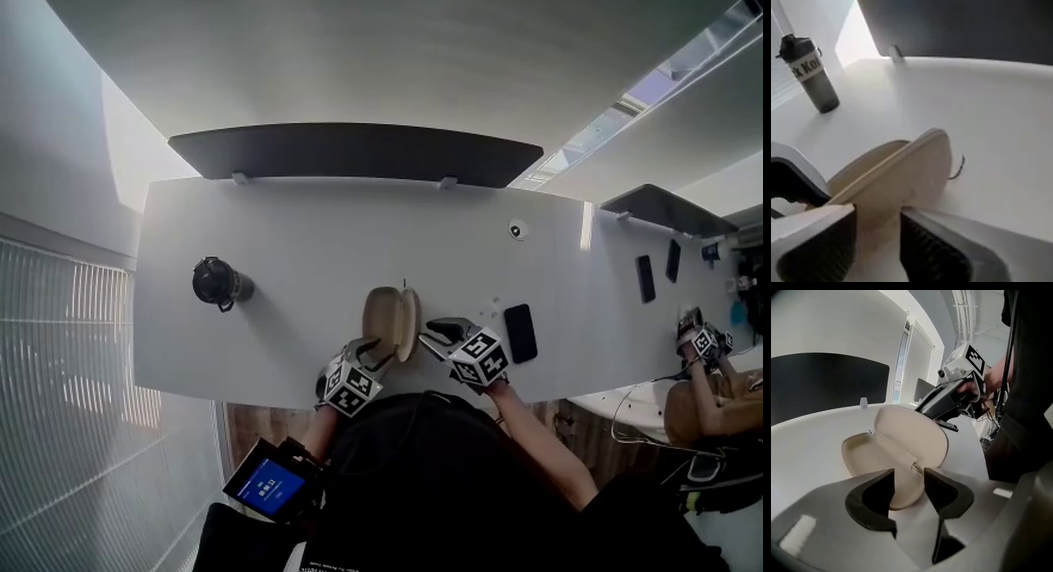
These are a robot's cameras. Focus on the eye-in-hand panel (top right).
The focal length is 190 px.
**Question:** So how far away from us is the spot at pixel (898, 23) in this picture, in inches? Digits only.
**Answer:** 18.9

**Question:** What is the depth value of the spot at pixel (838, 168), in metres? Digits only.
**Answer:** 0.293

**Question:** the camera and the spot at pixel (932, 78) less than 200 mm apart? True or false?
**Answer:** False

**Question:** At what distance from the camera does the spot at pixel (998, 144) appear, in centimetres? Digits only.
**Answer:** 24.5

